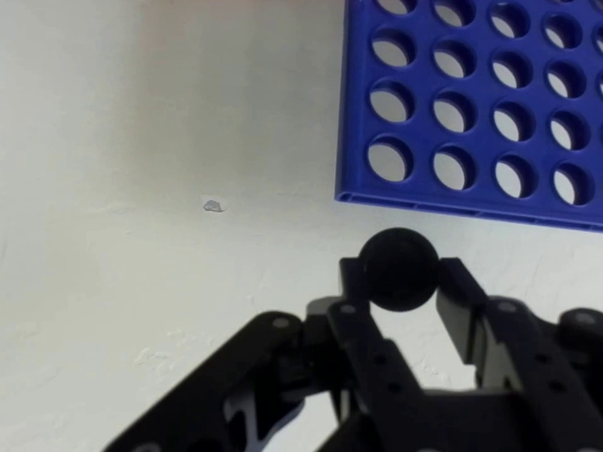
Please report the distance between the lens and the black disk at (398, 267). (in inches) 6.5 inches
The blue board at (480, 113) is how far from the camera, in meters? 0.231 meters
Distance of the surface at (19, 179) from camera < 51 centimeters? Yep
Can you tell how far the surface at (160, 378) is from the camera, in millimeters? 295 millimeters
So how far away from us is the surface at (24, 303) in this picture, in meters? 0.287 meters
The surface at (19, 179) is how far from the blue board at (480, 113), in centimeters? 28.0 centimeters
